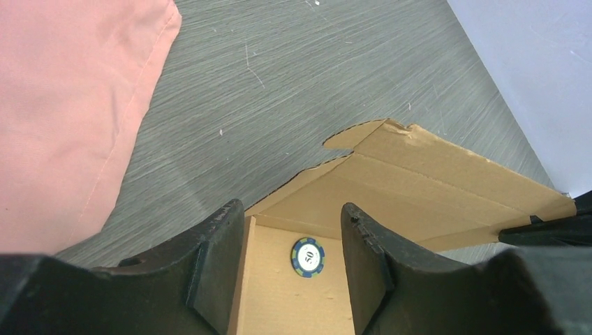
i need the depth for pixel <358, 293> 10.4 centimeters.
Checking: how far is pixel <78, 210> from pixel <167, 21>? 18.6 centimeters.
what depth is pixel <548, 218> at 24.1 centimeters.
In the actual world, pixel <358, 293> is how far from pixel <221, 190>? 20.7 centimeters.
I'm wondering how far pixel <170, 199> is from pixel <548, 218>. 31.4 centimeters.
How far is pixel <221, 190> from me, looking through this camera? 28.8 centimeters.
